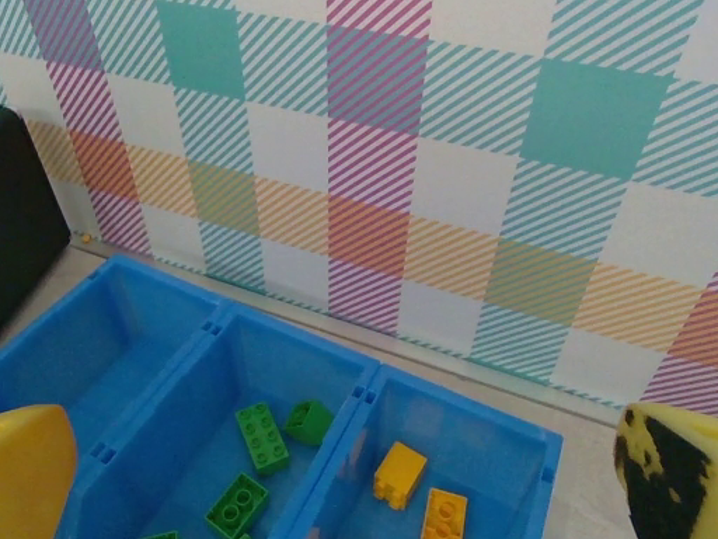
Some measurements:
Right now, the yellow brick near (396, 477) is 16.9 inches from the gripper tips.
